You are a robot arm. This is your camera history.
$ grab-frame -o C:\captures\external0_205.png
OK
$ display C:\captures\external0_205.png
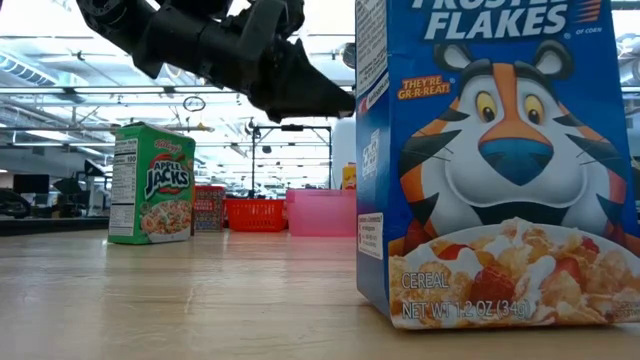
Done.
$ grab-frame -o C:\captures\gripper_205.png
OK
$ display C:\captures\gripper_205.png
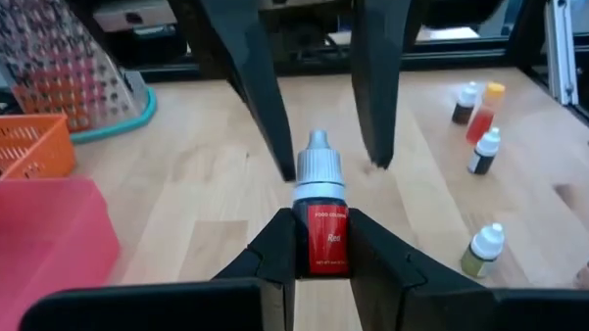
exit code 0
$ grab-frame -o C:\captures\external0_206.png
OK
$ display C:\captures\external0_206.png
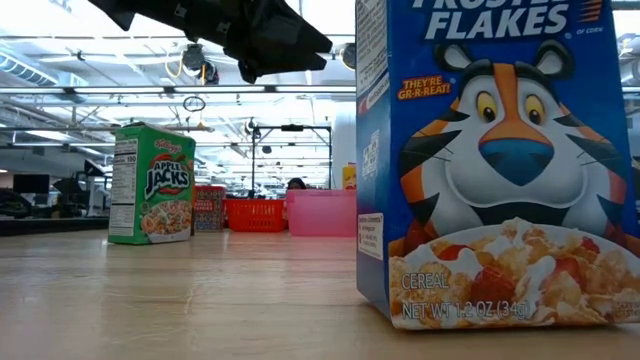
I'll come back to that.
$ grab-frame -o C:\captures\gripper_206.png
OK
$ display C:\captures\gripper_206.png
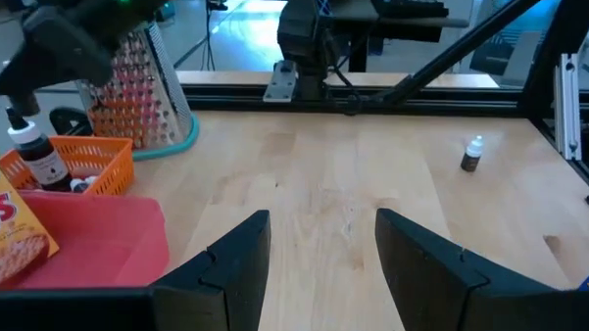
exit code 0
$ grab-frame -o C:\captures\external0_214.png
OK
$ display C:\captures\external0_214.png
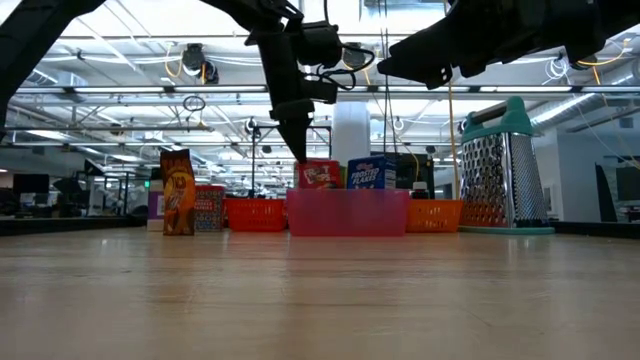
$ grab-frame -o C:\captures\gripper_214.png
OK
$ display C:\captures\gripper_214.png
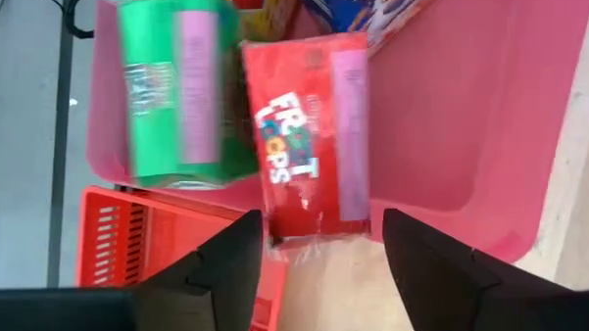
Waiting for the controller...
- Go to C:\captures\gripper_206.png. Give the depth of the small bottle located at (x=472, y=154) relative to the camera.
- That's 40.1cm.
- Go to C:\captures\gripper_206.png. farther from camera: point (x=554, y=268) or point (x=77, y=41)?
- Point (x=554, y=268), it's more distant.
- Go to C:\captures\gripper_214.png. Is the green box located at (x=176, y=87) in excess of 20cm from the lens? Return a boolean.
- False
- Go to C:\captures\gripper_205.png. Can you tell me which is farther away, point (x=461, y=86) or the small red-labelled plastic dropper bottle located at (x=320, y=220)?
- Point (x=461, y=86) is the farther one.
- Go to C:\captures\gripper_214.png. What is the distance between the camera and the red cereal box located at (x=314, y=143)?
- About 9.8cm from the camera.
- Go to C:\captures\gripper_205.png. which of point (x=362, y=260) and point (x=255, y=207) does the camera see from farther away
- That would be point (x=255, y=207).
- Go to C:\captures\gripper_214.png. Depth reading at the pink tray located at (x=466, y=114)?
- Close to 19.7cm.
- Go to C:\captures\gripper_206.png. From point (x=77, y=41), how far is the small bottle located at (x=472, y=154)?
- My estimate is 42.5cm.
